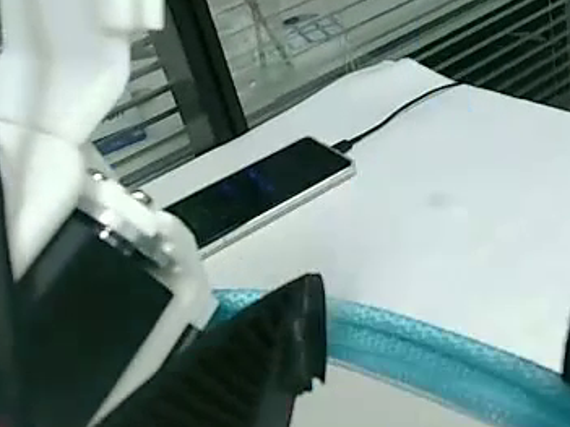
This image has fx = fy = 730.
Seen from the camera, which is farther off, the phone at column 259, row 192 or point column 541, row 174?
The phone at column 259, row 192.
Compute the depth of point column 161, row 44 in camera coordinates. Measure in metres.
~0.640 metres.
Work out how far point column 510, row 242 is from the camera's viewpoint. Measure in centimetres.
~39.2 centimetres.
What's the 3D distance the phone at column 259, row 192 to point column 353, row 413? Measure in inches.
~7.5 inches.
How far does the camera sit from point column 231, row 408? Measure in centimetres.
~10.3 centimetres.
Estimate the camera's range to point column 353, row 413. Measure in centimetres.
~34.1 centimetres.
